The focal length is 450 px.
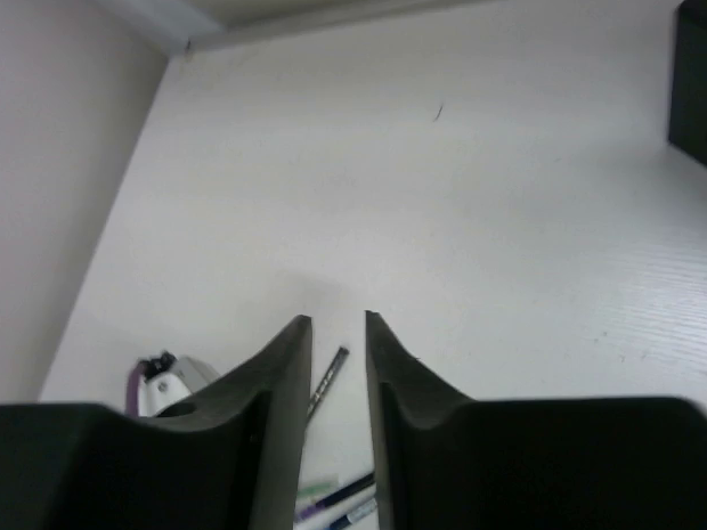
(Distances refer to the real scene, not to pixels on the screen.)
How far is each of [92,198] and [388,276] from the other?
58.9cm

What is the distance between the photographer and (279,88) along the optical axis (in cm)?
56.7

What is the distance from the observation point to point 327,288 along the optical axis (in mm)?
438

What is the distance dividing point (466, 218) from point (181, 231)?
15.27 inches

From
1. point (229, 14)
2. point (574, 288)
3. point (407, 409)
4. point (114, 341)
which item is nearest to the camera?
point (407, 409)

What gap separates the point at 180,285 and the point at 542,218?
1.403 feet

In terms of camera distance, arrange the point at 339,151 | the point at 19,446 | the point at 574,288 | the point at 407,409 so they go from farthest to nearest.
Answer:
the point at 339,151 → the point at 574,288 → the point at 407,409 → the point at 19,446

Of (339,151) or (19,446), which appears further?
(339,151)

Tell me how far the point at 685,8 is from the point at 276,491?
263 mm

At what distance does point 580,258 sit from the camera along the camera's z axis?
0.322 meters

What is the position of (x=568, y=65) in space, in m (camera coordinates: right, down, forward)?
(0.177, -0.164, 0.367)

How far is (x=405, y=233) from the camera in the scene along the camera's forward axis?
40.8cm

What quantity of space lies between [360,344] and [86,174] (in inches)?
23.49

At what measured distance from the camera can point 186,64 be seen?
2.349 feet

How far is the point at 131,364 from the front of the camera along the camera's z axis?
1.884 feet

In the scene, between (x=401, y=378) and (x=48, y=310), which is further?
(x=48, y=310)

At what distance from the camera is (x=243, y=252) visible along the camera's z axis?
0.518 meters

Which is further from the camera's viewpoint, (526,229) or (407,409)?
(526,229)

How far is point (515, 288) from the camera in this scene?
0.341 m

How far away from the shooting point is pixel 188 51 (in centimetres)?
72.8

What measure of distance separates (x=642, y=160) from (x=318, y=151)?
308mm

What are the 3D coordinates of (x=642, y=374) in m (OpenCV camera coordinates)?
(0.184, 0.070, 0.283)

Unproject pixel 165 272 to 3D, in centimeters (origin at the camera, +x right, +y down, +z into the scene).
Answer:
(-24.6, 1.1, 58.9)
